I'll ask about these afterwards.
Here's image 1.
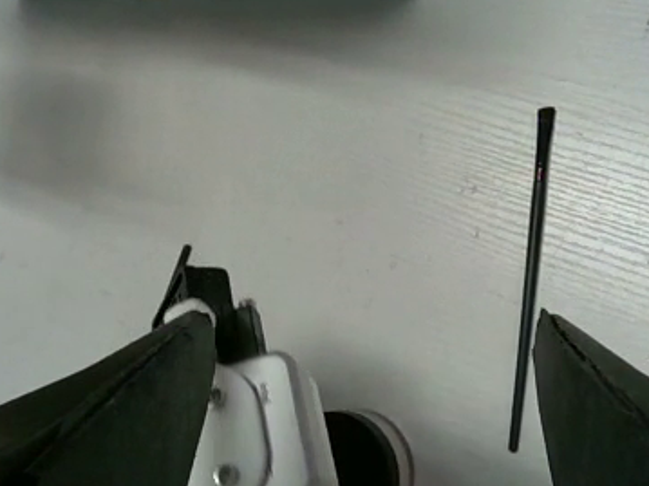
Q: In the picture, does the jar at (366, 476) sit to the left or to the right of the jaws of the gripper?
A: Left
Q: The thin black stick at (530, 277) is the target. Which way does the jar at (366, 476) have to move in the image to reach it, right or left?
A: Right
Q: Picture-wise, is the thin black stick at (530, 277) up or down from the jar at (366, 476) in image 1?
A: Up
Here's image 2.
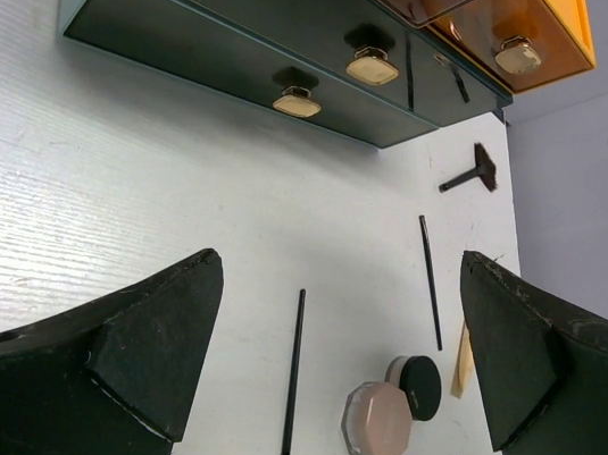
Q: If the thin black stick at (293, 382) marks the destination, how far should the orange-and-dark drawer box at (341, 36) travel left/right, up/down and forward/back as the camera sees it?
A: Left 40 mm, down 253 mm, forward 60 mm
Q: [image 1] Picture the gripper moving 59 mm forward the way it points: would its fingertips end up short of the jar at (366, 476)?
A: Nope
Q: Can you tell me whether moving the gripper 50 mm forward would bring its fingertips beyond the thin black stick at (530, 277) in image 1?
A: Nope
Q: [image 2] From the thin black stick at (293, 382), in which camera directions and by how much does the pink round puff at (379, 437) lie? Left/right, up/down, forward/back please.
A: Right 69 mm, down 55 mm, forward 21 mm
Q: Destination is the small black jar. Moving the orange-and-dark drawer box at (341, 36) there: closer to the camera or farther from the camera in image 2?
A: Farther
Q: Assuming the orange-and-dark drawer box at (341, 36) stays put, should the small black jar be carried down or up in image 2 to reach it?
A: Up
